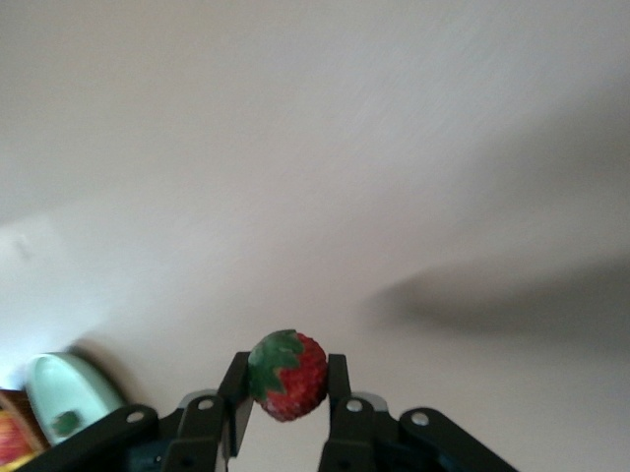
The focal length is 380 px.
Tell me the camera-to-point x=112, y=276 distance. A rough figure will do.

Relative to the camera, point x=112, y=276 sits at a depth of 346 mm.

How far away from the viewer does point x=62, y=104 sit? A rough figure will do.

Along the camera's viewing axis, point x=62, y=104 is 306 mm out.

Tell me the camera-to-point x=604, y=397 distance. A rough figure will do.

Point x=604, y=397 is at a depth of 170 mm.

